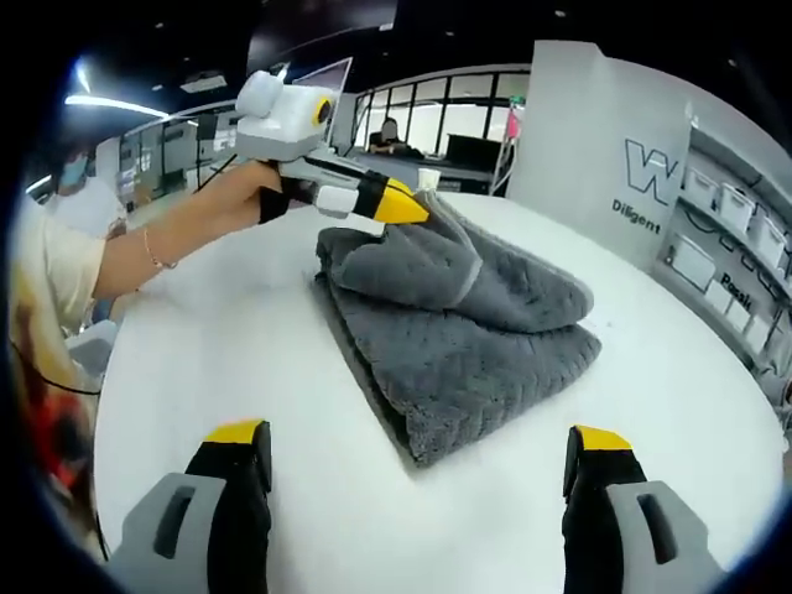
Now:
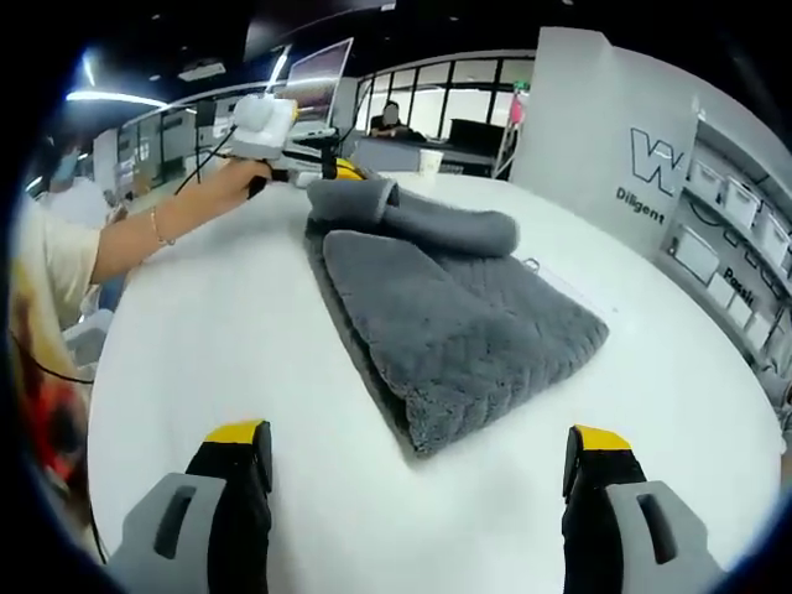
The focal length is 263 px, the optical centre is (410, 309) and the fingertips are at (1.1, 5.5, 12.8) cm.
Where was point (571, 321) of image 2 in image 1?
[563, 337]
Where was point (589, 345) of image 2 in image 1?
[582, 361]
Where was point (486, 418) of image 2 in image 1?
[481, 432]
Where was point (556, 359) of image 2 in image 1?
[548, 375]
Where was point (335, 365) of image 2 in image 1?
[338, 381]
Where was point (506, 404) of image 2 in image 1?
[500, 418]
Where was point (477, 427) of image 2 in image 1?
[472, 440]
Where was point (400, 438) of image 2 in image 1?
[400, 450]
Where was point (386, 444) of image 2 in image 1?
[387, 456]
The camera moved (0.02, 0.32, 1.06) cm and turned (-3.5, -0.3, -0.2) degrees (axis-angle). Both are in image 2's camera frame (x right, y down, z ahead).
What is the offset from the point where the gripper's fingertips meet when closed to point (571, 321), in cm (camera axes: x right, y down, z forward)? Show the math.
Same point in image 1: (563, 337)
Lens distortion: too large to triangulate
Estimated depth ≈ 22.7 cm
Right of the camera ≈ 16.0 cm
Down from the camera ≈ 1.2 cm
From the fingertips = (right, down, depth) − fingertips = (16.0, 1.2, 22.7) − (1.1, 5.5, 12.8) = (14.9, -4.3, 9.9) cm
Between the fingers? no
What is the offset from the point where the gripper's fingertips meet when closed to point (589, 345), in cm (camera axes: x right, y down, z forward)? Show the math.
Same point in image 1: (582, 361)
Lens distortion: too large to triangulate
Estimated depth ≈ 20.5 cm
Right of the camera ≈ 16.9 cm
Down from the camera ≈ 3.4 cm
From the fingertips = (right, down, depth) − fingertips = (16.9, 3.4, 20.5) − (1.1, 5.5, 12.8) = (15.8, -2.1, 7.7) cm
Between the fingers? no
